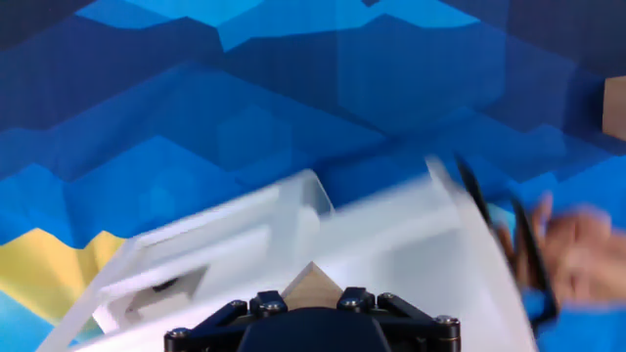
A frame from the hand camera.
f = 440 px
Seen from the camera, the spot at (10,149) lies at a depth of 17.6 in.
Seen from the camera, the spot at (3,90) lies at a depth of 16.9 in.
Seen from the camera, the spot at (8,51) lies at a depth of 16.4 in.
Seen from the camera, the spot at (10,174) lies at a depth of 17.9 in.
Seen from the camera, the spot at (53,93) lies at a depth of 16.8 in.
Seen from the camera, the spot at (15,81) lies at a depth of 16.7 in.
